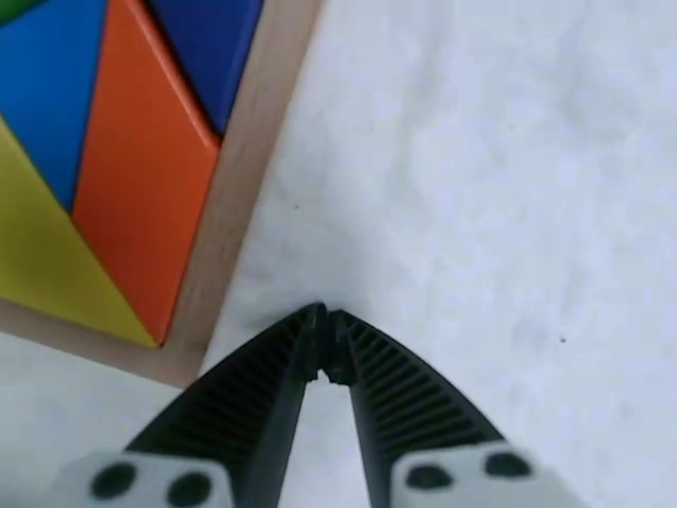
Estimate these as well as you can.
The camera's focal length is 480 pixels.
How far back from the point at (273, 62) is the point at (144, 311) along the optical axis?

About 21 mm.

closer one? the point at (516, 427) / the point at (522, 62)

The point at (522, 62).

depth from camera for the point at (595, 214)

About 104 mm.

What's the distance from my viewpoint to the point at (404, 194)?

About 106 mm.

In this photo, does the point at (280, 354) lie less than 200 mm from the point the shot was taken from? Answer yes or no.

Yes.

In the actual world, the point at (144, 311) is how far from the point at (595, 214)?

About 106 mm.

